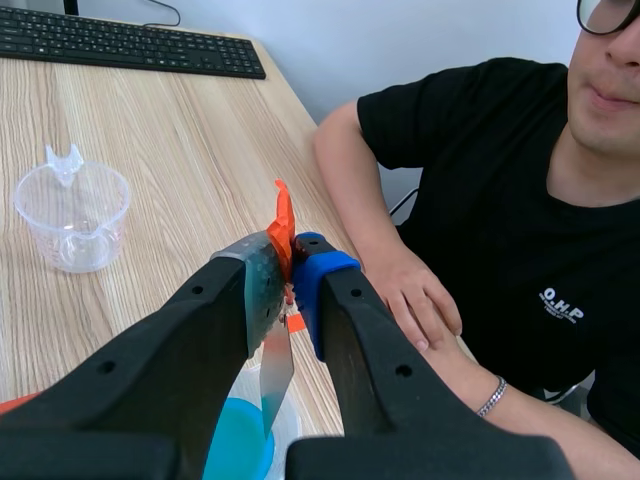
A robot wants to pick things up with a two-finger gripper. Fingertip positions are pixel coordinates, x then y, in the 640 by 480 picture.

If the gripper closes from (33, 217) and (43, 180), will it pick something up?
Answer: No

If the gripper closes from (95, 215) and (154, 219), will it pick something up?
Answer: Yes

